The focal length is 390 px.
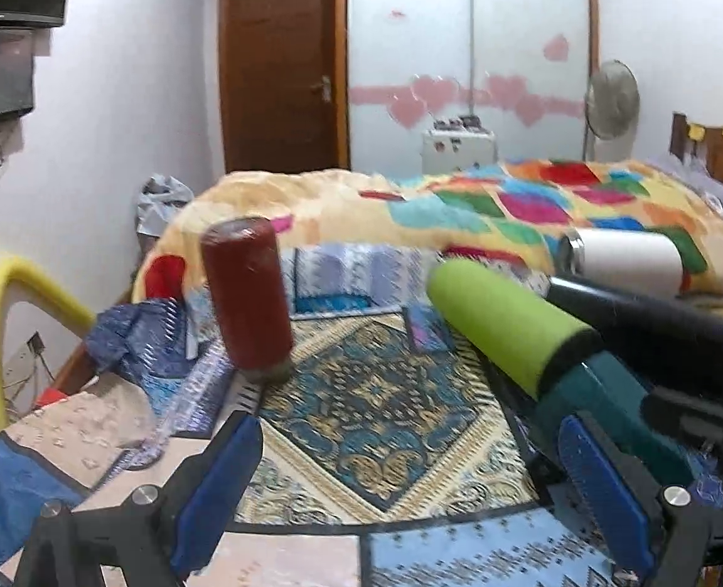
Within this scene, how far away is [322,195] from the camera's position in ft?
2.749

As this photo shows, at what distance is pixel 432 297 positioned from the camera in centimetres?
35.6

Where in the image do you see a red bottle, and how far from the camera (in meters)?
(248, 296), 0.265 meters

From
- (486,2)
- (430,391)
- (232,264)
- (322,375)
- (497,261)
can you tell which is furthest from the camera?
(486,2)

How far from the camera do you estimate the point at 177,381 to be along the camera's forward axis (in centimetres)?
54.7

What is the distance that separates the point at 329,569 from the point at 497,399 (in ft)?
0.550

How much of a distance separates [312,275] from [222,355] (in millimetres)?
244

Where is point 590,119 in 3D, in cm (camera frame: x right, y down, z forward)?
(105.1, -84.8, 146.1)

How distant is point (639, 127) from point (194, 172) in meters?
2.673

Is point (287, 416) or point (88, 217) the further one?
point (88, 217)

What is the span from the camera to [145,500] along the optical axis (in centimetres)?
6.8

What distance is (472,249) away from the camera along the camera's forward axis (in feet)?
1.985

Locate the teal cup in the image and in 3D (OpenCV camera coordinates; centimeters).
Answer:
[619, 412], at (11.9, 5.6, 14.4)

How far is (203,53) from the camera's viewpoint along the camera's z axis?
223.3 centimetres

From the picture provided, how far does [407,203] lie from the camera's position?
705mm

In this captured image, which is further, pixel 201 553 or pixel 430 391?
pixel 430 391

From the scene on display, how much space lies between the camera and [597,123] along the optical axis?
1474mm

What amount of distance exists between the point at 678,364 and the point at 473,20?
2.205 meters

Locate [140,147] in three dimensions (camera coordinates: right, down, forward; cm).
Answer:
(-112.7, -72.7, 161.1)
